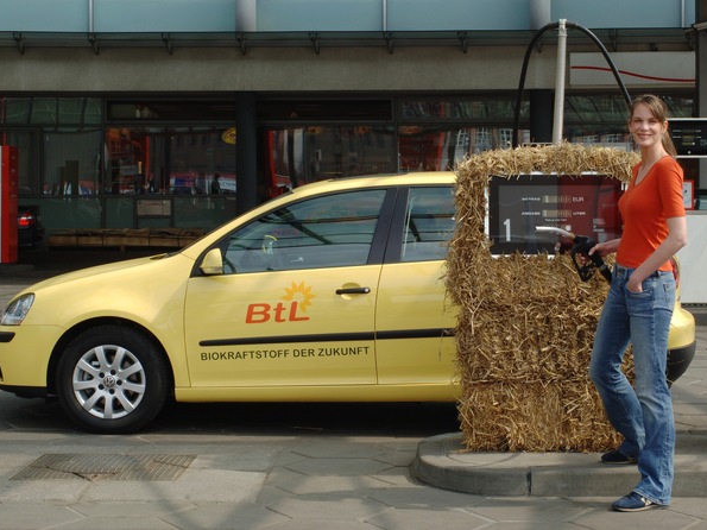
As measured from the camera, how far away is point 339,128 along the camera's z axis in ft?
71.8

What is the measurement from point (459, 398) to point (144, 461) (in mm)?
1763

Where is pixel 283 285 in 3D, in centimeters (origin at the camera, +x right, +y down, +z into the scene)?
(-42, 12, 698)

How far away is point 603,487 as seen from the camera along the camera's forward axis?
18.0 ft

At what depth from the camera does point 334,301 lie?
6.90m

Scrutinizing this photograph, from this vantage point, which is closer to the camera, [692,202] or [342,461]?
[342,461]

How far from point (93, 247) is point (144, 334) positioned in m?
15.6

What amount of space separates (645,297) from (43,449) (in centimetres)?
354

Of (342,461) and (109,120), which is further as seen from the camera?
(109,120)

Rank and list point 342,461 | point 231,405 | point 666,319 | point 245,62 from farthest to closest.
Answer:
point 245,62, point 231,405, point 342,461, point 666,319

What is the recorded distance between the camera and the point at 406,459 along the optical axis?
6406mm

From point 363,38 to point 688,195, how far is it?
23.1 ft

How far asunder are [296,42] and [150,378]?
12.9 m

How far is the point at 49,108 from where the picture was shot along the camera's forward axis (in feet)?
74.4

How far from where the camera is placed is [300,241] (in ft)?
23.5

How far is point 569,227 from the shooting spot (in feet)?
20.0

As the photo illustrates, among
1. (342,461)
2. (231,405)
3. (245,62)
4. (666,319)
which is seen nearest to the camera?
(666,319)

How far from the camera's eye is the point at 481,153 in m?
6.16

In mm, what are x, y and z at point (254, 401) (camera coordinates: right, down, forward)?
(-591, 816, 7039)

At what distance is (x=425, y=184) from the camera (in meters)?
7.19

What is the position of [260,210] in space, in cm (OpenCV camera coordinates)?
(-57, -33, 725)

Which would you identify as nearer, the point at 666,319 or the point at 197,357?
the point at 666,319

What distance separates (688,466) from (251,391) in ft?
8.63
